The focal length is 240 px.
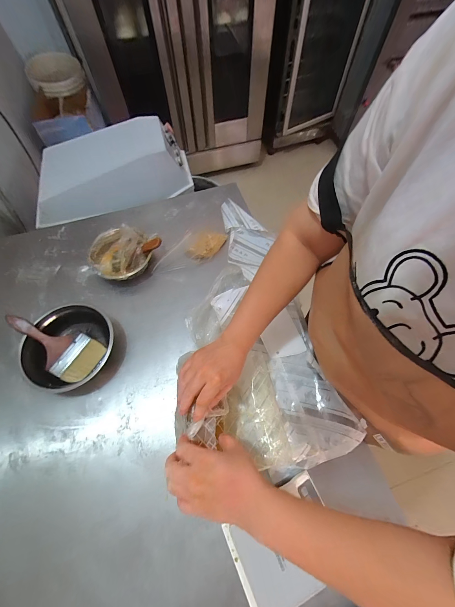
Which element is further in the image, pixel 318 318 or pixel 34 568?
pixel 34 568

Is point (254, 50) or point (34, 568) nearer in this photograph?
point (34, 568)

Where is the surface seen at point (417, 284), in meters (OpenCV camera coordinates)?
(0.167, -0.016, 0.213)

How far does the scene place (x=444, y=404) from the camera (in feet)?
0.657

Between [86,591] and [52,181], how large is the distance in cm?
126.2

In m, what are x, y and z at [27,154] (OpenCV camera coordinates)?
(-0.949, -0.699, 1.205)

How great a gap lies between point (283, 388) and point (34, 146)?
1637mm

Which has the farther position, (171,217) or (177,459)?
(171,217)

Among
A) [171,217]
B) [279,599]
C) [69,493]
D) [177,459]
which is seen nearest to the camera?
[177,459]

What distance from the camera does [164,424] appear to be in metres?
0.514

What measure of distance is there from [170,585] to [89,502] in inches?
8.14

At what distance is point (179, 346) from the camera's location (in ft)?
1.936

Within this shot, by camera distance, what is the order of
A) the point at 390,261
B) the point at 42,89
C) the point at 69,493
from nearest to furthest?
the point at 390,261 → the point at 69,493 → the point at 42,89

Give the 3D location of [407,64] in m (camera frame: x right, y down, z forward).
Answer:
(0.144, -0.190, 0.202)

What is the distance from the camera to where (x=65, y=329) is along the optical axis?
595mm

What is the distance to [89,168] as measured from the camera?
104.5cm

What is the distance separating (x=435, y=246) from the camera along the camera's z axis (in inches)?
7.76

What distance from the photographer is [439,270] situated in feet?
0.650

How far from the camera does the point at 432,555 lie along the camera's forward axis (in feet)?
0.713

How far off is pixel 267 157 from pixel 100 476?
2.262 meters

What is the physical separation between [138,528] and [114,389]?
0.265m

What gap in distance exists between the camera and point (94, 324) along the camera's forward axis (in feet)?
1.999

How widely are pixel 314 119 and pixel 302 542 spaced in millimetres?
2393
